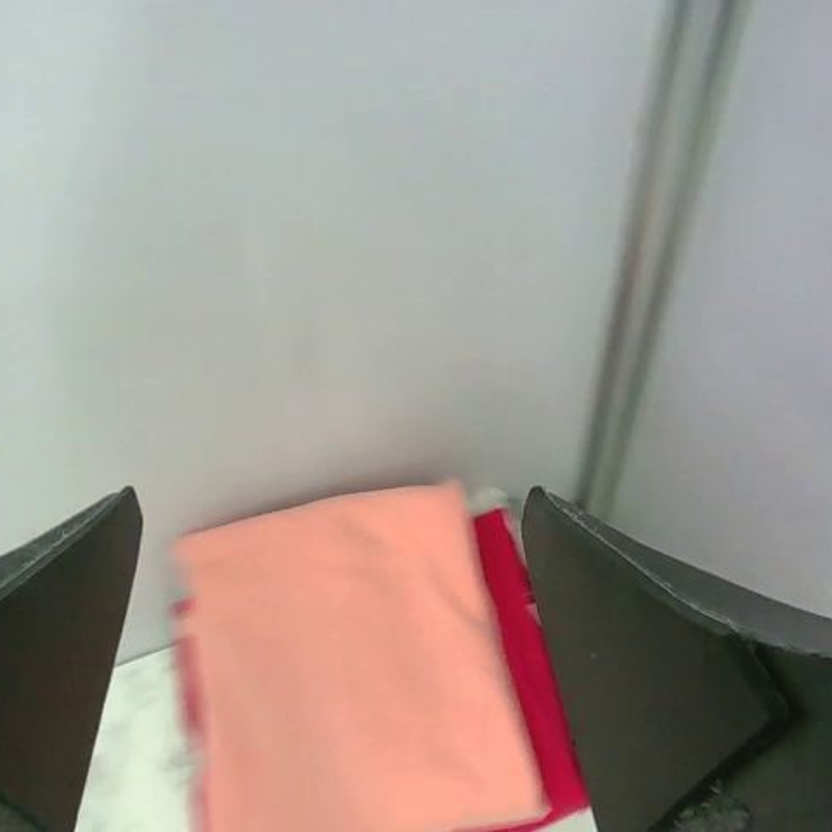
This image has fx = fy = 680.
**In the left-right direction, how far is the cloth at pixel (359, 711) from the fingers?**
Right 1.7 centimeters

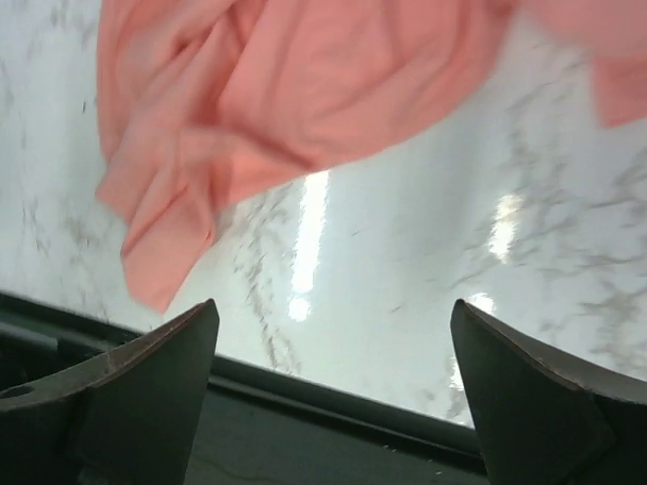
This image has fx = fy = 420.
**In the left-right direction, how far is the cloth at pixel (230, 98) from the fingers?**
Left 6.8 centimeters

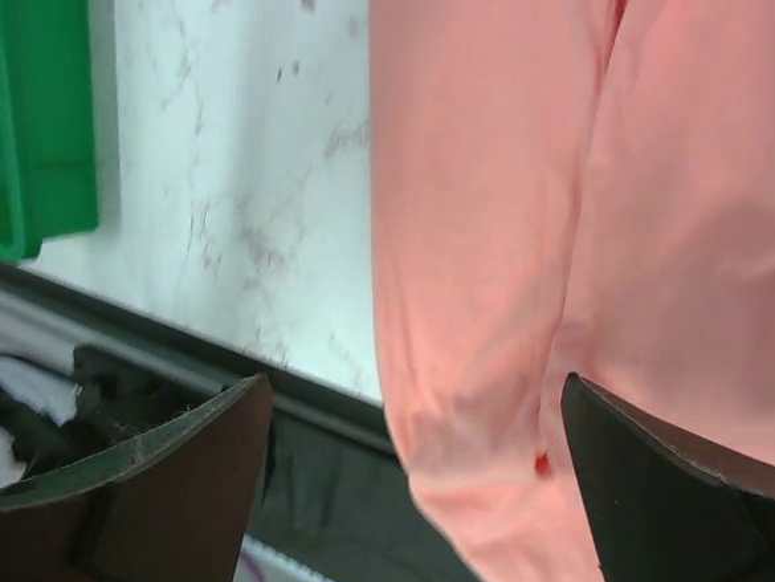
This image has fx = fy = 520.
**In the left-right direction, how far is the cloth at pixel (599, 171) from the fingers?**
Right 8.6 centimeters

